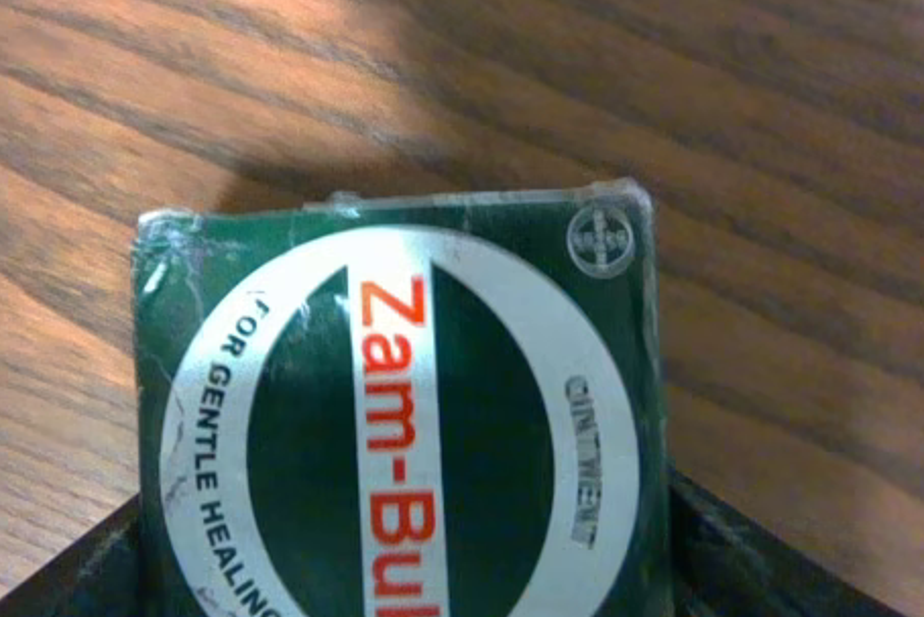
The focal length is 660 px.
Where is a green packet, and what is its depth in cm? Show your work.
Position in the image: (401, 367)
Edges: (141, 442), (663, 420)
Span in the image = √((663 − 141)² + (442 − 420)²) = 522 px
True span ≈ 6.1 cm
Distance = focal length × true span ÷ span in the image = 660 × 6.1 ÷ 522 = 7.7 cm
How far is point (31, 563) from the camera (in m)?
0.107
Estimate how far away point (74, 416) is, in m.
0.108
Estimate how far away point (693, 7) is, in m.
0.104
